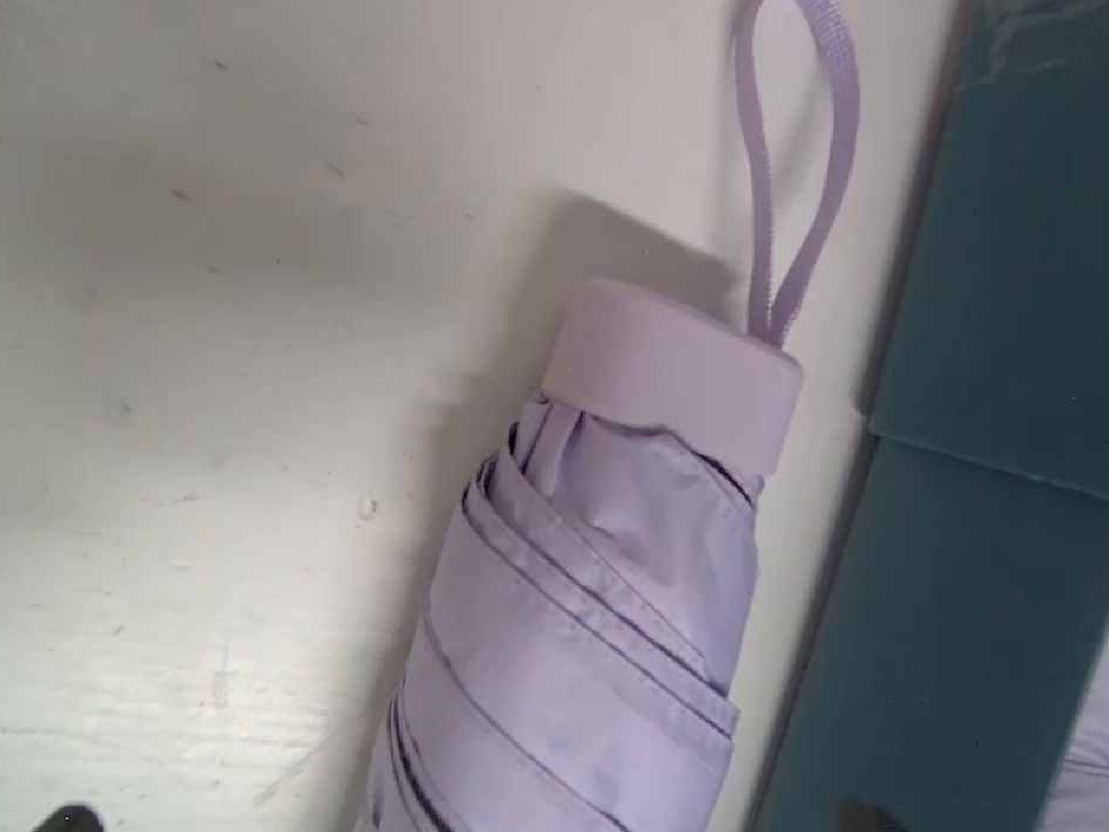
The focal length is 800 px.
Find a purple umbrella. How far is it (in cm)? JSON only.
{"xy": [556, 722], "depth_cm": 13.9}
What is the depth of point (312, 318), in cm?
14.6
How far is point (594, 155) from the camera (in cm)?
16.3
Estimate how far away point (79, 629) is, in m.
0.14
